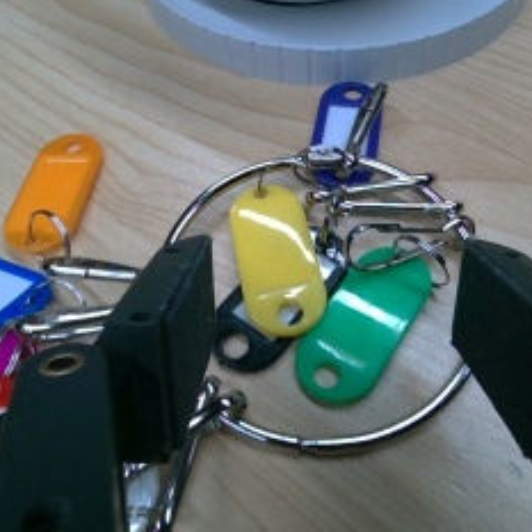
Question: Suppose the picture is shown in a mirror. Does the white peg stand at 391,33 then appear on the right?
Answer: no

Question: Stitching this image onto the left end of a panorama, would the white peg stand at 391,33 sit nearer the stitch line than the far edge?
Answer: yes

